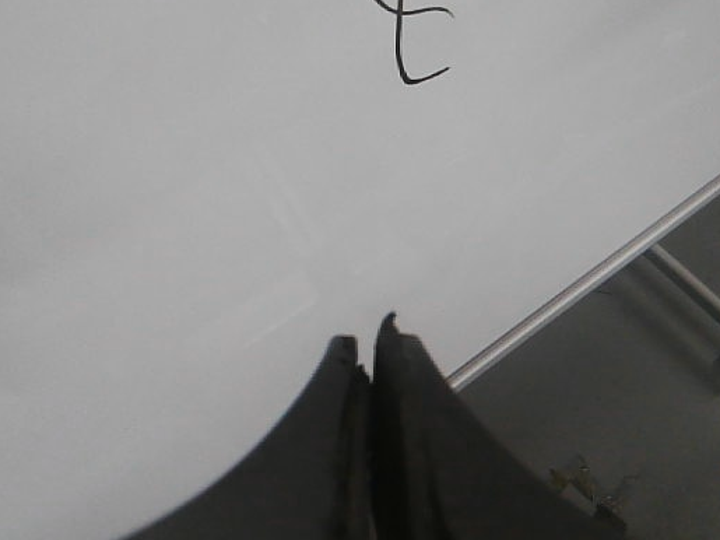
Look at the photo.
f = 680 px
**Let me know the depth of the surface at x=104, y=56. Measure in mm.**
I'd estimate 316 mm.

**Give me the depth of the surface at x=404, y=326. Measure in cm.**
46.4 cm.

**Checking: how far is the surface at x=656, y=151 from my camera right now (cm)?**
Roughly 52.3 cm from the viewpoint.

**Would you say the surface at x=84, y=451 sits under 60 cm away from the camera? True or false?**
True

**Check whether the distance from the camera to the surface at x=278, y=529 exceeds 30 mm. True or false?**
True

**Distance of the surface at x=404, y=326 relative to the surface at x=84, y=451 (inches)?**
8.1 in or so.

